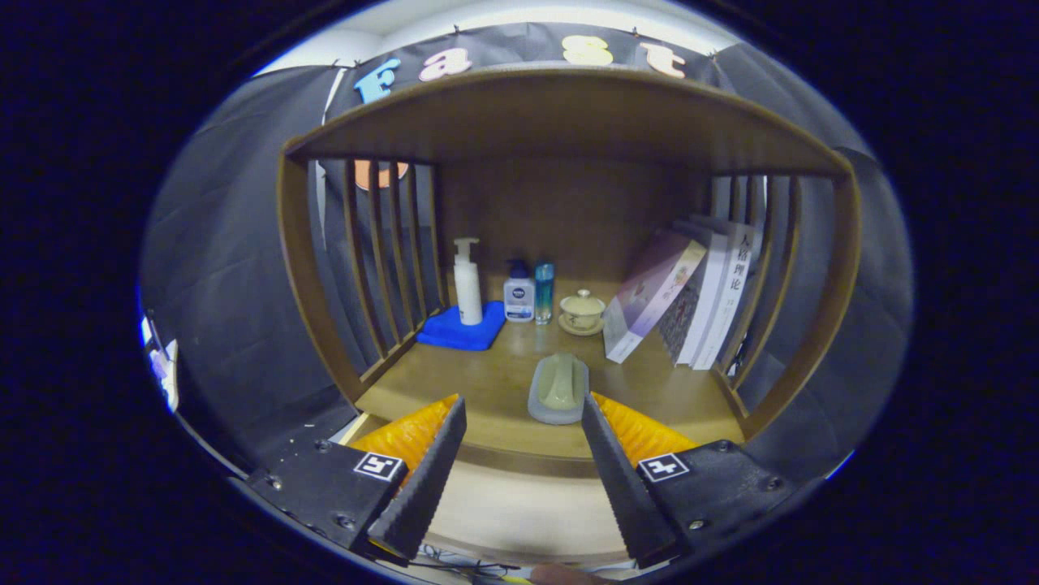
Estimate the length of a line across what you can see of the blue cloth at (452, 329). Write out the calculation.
Actual span ≈ 16.2 cm
Edges: (418, 334), (503, 324)
Span in pixels = √((503 - 418)² + (334 - 324)²) = 86 px
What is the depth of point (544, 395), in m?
0.288
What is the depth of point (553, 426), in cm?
27.5
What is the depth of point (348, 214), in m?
0.262
